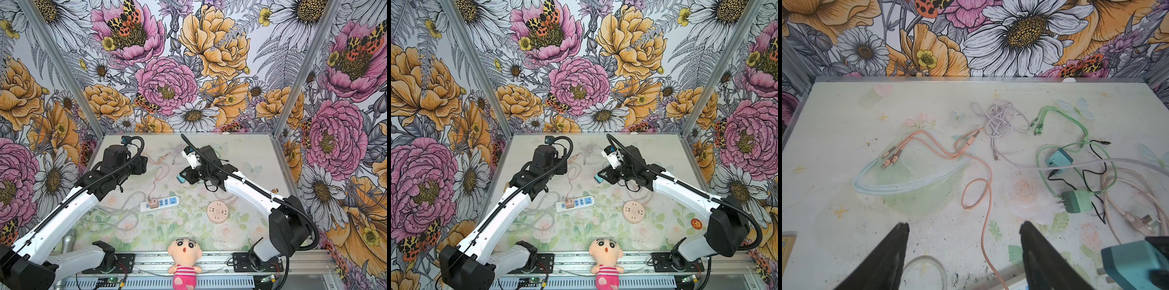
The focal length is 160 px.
Which is closer: the held plug located at [1135, 265], the point at [834, 140]?
the held plug located at [1135, 265]
depth of the green charger located at [1075, 200]
0.357 meters
How much distance separates the camera from the point at [967, 78]?
0.540 meters
